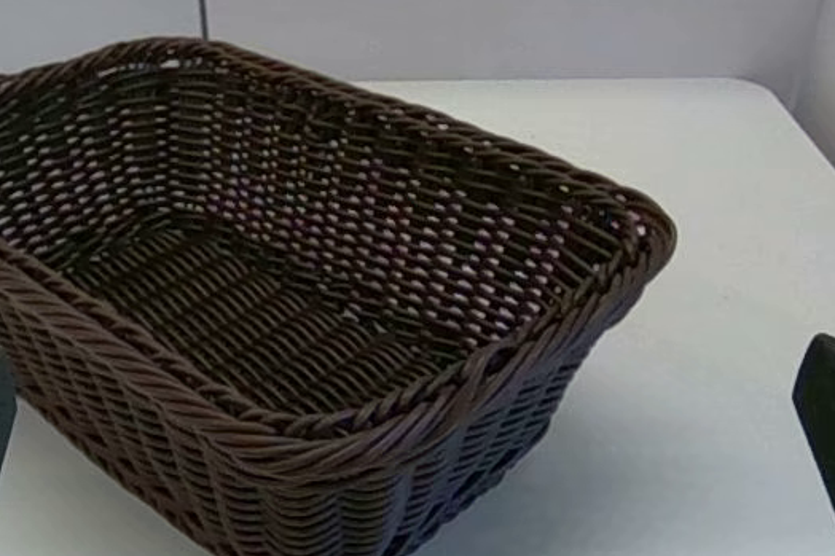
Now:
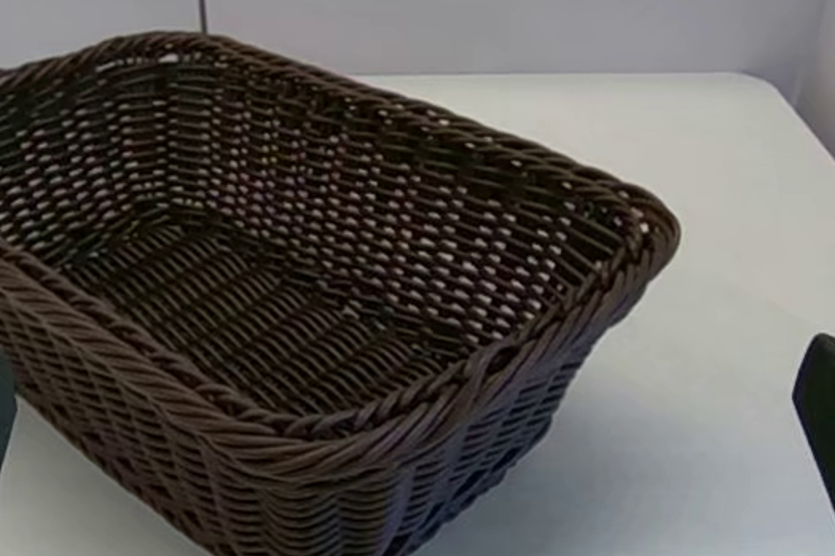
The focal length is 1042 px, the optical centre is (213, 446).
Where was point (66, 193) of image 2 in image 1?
[67, 197]
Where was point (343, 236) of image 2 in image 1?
[342, 240]
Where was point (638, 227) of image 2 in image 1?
[635, 229]
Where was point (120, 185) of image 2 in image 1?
[121, 189]
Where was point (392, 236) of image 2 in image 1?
[391, 240]
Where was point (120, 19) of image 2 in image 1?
[121, 24]
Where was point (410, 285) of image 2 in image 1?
[409, 289]
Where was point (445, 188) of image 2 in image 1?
[444, 192]
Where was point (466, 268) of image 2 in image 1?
[464, 271]
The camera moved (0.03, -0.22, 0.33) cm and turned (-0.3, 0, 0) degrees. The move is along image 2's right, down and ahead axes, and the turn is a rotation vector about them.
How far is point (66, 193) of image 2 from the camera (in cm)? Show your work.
In image 1: (67, 197)
Lens distortion: small
Without the rotation = (67, 197) rotated by (0.3, 0, 0) degrees = (67, 191)
Disparity in y = 191 − 193 = -2 px, too small to triangulate
Depth ≈ 55.9 cm
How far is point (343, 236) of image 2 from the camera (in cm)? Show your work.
In image 1: (342, 240)
Lens distortion: small
Without the rotation = (342, 240) rotated by (0.3, 0, 0) degrees = (342, 234)
Disparity in y = 234 − 236 = -2 px, too small to triangulate
Depth ≈ 52.8 cm
